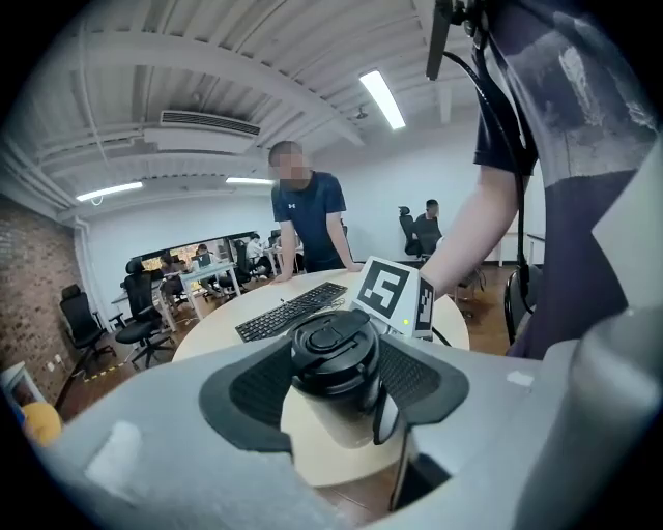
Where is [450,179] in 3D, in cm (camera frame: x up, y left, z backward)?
(141.8, -200.0, -217.0)

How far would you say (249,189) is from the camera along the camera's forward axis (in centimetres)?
365.6

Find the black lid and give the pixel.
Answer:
(335, 350)

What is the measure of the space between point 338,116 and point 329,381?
3040 millimetres

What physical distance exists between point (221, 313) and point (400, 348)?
76.9cm

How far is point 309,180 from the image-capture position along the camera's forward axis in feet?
2.512

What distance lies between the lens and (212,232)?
3.254 m

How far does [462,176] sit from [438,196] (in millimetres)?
555

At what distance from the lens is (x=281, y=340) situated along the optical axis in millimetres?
84

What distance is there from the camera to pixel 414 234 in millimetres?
2475

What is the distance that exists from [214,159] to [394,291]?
387.0cm

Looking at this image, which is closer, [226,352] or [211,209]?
[226,352]

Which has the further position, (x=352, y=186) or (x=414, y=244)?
(x=352, y=186)

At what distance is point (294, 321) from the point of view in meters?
0.472

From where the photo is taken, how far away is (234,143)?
1.853 m

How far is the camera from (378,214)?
3.023 meters

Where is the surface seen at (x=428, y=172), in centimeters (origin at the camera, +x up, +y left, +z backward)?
(158.7, -167.0, -232.7)

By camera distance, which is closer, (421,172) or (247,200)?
(421,172)
